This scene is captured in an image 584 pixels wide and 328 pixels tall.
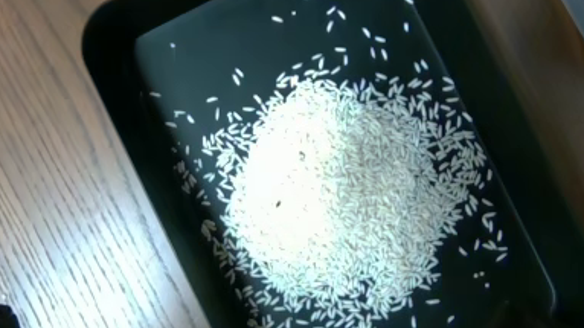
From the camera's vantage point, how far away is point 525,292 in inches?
11.50

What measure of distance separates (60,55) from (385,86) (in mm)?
192

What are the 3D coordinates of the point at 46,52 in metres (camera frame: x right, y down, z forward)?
(-0.147, -0.067, 0.283)

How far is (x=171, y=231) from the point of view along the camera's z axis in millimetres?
270

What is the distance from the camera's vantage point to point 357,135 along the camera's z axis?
28.6 cm

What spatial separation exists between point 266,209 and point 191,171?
0.048 m

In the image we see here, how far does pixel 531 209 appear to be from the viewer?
0.930 ft

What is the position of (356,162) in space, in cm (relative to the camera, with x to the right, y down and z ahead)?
(3.6, -0.1, 28.6)

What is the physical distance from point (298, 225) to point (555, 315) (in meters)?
0.153

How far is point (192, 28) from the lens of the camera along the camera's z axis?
0.927 ft

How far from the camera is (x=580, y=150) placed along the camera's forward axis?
0.294m

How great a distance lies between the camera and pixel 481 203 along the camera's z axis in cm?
29.0

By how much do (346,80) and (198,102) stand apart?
0.086m

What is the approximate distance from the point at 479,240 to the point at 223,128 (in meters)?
0.159

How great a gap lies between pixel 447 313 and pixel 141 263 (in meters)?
0.179

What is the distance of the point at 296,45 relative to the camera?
28.4 cm

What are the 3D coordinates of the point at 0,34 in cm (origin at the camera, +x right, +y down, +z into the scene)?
(-17.6, -7.8, 28.2)

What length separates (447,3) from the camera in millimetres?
270
